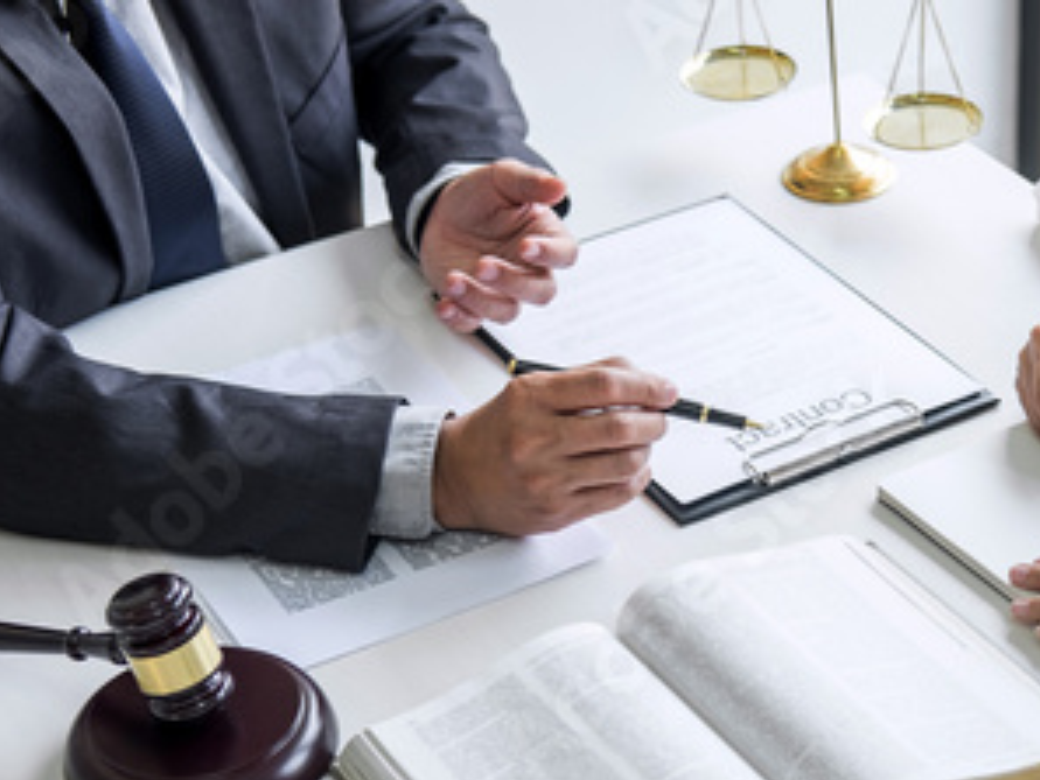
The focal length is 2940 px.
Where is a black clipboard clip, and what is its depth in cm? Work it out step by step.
Position in the image: (831, 442)
Edge pixels: (747, 473), (919, 407)
Span in pixels = √((919 − 747)² + (473 − 407)²) = 184 px
Real span ≈ 9.6 cm
Depth = focal length × real span ÷ span in pixels = 2940 × 9.6 ÷ 184 = 153.4 cm
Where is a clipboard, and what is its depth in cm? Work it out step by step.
Position in the image: (744, 351)
Edge pixels: (562, 285), (989, 407)
Span in pixels = √((989 − 562)² + (407 − 285)²) = 444 px
Real span ≈ 24.4 cm
Depth = focal length × real span ÷ span in pixels = 2940 × 24.4 ÷ 444 = 161.6 cm
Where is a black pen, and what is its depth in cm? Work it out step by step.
Position in the image: (674, 410)
Edge pixels: (477, 337), (758, 428)
Span in pixels = √((758 − 477)² + (428 − 337)²) = 295 px
Real span ≈ 15.5 cm
Depth = focal length × real span ÷ span in pixels = 2940 × 15.5 ÷ 295 = 154.5 cm
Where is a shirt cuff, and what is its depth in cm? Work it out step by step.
Position in the image: (407, 477)
Edge pixels: (397, 536), (425, 407)
Span in pixels = √((425 − 397)² + (536 − 407)²) = 132 px
Real span ≈ 6.7 cm
Depth = focal length × real span ÷ span in pixels = 2940 × 6.7 ÷ 132 = 149.2 cm
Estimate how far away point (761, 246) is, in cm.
170.4
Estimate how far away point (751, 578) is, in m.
1.41
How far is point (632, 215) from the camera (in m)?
1.75
